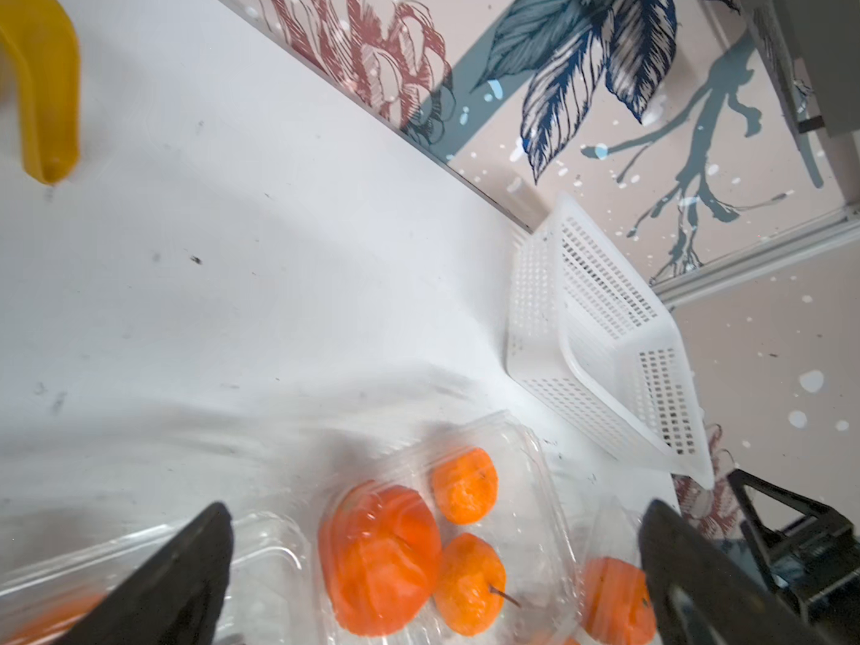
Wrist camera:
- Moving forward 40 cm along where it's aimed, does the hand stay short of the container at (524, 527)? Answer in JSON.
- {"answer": false}
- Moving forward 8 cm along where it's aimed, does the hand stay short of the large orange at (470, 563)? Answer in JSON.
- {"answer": true}
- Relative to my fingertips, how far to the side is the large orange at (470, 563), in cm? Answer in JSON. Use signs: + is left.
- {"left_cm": -2.8}
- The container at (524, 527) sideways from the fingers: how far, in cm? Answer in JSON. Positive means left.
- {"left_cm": -9.1}
